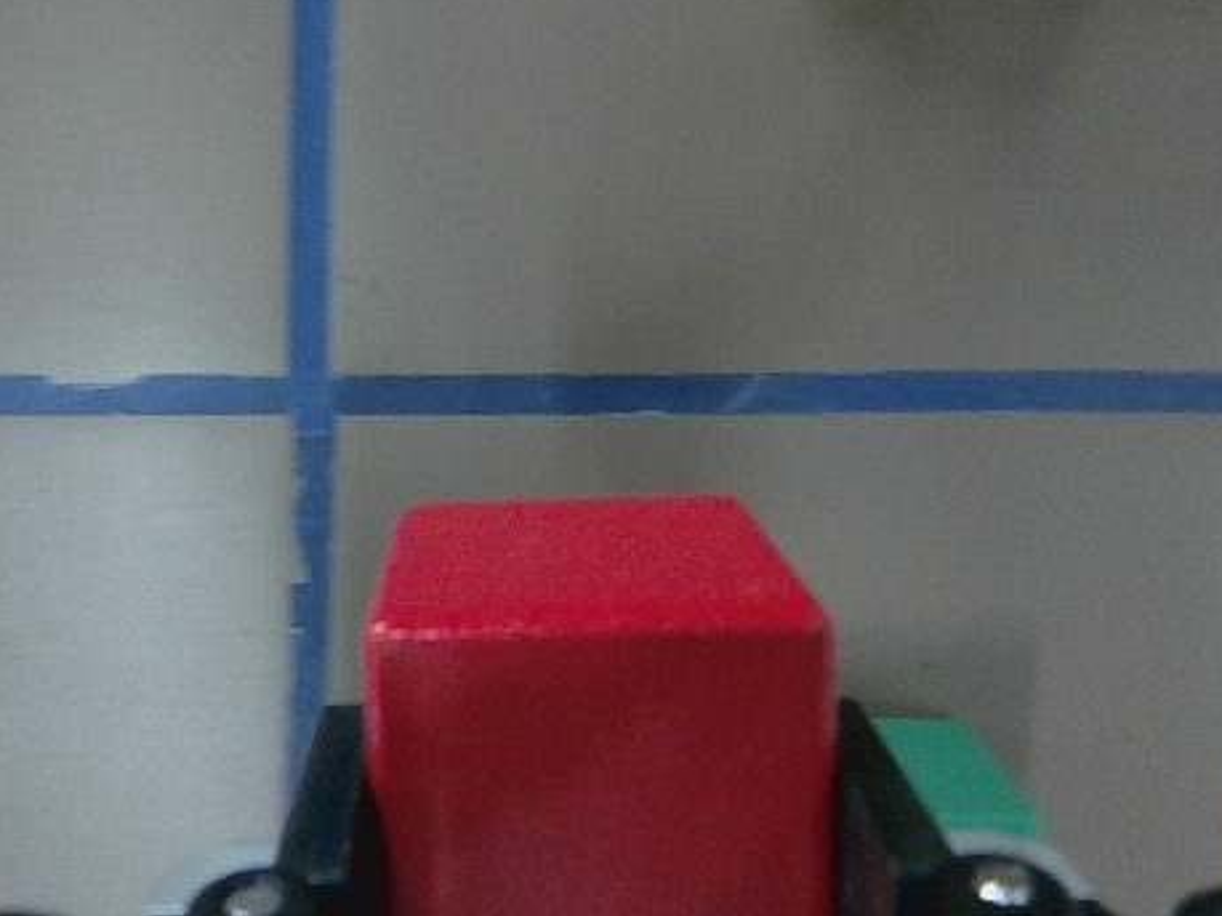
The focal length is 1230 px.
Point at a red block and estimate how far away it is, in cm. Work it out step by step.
Pixel: (603, 696)
Endpoints: (368, 729), (834, 729)
Span in pixels = 834 - 368 = 466 px
Actual span ≈ 5.1 cm
Distance = focal length · actual span / span in pixels = 1230 · 5.1 / 466 = 13.5 cm
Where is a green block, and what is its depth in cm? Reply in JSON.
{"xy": [941, 754], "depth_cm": 28.3}
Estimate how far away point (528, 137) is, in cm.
29.1
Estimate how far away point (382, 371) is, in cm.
29.7
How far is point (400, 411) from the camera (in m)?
0.30
